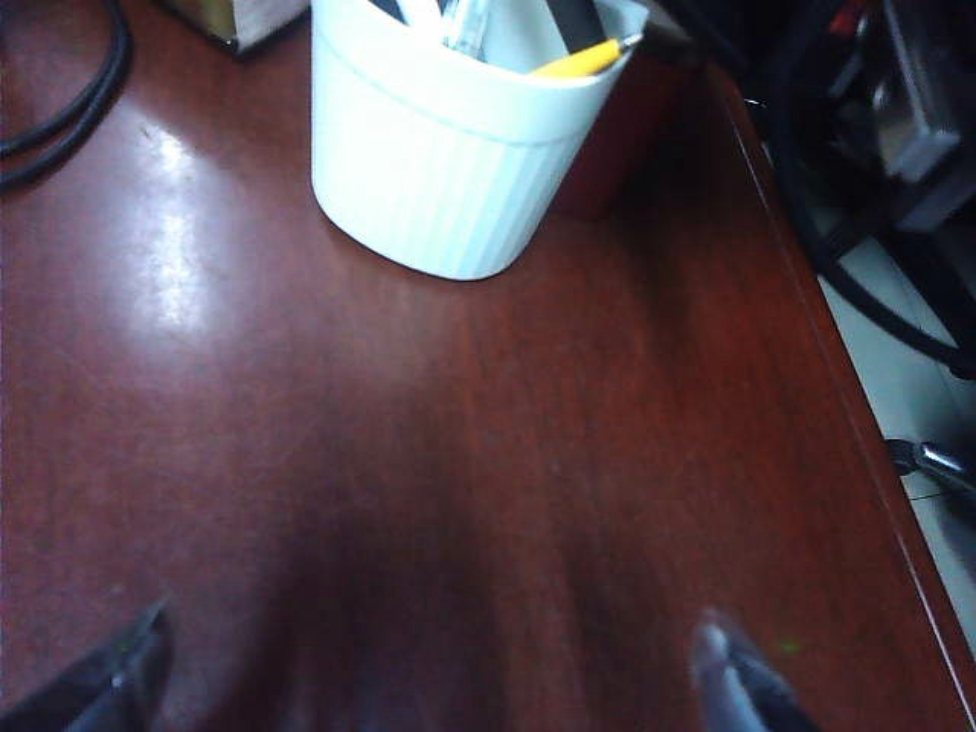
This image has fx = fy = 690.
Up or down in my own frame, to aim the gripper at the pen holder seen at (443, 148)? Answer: Up.
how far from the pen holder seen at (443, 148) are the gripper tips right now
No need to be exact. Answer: Roughly 13 centimeters.
